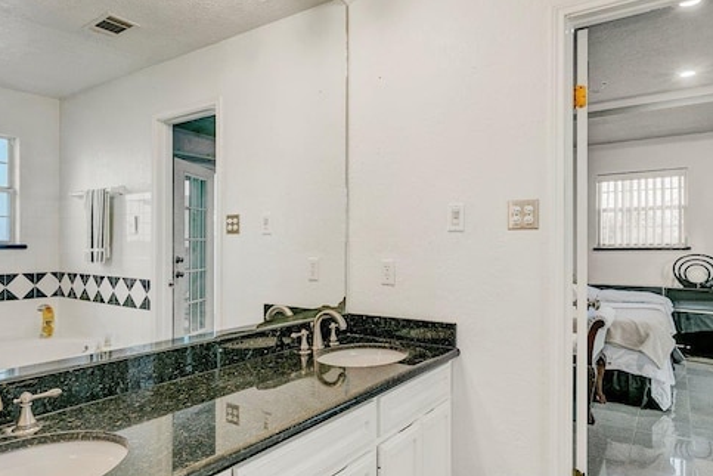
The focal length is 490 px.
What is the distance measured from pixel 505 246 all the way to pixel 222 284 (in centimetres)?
117

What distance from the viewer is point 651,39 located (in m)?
3.28

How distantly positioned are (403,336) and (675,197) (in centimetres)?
557

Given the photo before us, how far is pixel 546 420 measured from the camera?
6.31 ft

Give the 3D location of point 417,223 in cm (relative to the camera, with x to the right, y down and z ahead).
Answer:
(27, -6, 225)

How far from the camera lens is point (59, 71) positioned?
4.55ft

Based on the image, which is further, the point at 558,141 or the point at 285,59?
the point at 285,59

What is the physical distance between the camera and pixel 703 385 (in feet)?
15.6

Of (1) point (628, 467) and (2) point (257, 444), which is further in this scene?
(1) point (628, 467)

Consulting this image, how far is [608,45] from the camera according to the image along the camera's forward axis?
337 centimetres

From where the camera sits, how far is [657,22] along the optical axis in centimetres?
303

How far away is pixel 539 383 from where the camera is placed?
1949 mm

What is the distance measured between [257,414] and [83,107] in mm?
1035

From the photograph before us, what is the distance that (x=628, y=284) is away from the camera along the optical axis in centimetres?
652

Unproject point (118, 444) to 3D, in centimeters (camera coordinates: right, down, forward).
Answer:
(-55, 48, 112)

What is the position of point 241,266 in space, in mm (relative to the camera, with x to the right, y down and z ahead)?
(-499, 124, 2102)

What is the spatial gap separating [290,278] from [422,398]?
837 mm

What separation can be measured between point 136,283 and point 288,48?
4.55 feet

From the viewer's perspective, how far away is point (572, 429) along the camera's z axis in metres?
1.93

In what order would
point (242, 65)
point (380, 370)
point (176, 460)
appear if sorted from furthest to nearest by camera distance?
1. point (242, 65)
2. point (380, 370)
3. point (176, 460)

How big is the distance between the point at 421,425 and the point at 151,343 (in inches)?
40.7

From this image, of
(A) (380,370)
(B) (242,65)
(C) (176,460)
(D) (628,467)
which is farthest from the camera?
(D) (628,467)

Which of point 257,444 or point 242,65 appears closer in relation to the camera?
point 257,444
